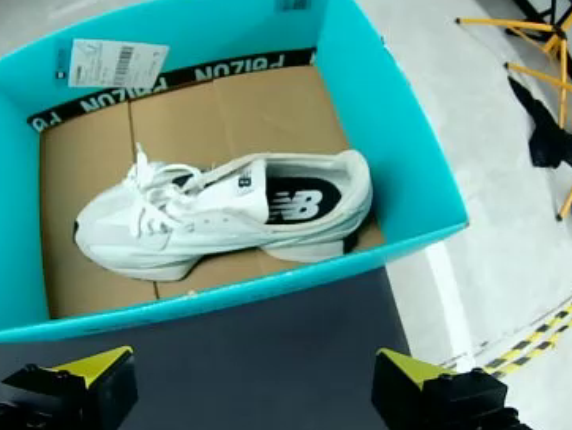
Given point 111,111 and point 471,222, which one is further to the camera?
point 471,222

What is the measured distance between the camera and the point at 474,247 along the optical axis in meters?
1.223

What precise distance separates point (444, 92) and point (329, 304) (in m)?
1.502

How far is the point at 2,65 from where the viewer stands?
235mm

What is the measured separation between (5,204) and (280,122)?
1.088 feet

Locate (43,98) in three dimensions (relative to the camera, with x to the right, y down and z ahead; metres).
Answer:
(-0.291, -0.149, 0.313)

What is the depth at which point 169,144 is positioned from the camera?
1.242ft

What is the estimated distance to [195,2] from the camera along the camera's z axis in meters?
0.277

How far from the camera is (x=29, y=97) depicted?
11.74 inches

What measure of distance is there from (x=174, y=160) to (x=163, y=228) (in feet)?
0.462

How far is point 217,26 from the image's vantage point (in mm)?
318

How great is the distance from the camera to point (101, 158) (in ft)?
1.186

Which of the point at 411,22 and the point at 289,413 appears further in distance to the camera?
the point at 411,22

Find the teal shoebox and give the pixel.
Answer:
[207, 305]

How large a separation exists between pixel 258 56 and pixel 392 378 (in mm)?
391

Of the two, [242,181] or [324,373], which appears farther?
[324,373]

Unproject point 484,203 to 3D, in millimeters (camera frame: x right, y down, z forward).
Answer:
(872, -65, 1286)

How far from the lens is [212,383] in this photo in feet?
1.007
